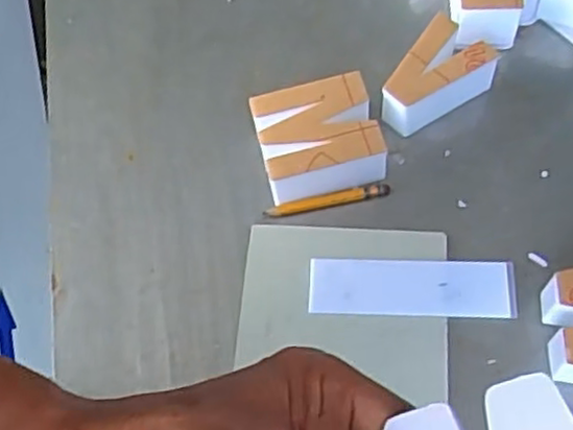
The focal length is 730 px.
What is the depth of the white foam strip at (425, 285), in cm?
49.4
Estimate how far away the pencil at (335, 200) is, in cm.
52.9
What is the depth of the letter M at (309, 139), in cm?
53.1
